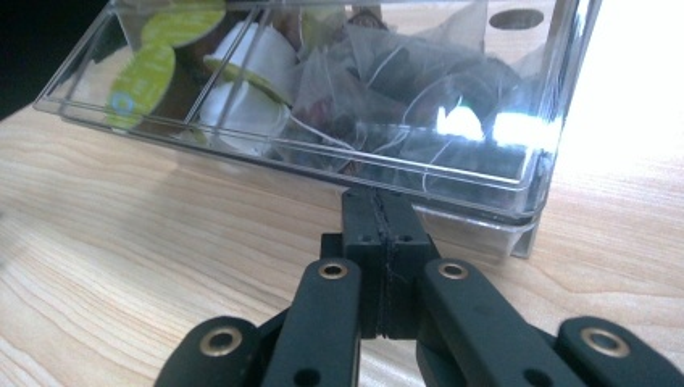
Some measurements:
Depth of the point at <304, 102> from the viewer? Use centimetres. Digits only. -> 15.9
Estimate how far the point at <304, 102> lies from the point at <229, 347> in the physical scene. Use centimetres. Digits only. -> 12.4
Determine the distance from the point at <633, 104> to the point at <325, 162>. Use centimetres. Digits only. -> 21.9
How much farther into the scene does the point at <75, 113> lie than the point at <229, 347>? Use centimetres. Digits only. -> 15.4
The point at <241, 83> or the point at <325, 162>, farther from camera? -> point at <241, 83>
Could you check if the point at <70, 104> is closer to the camera than 16cm? -> No.
How far does the camera sit from the point at <633, 104>? Use centimetres. Digits only. -> 22.8
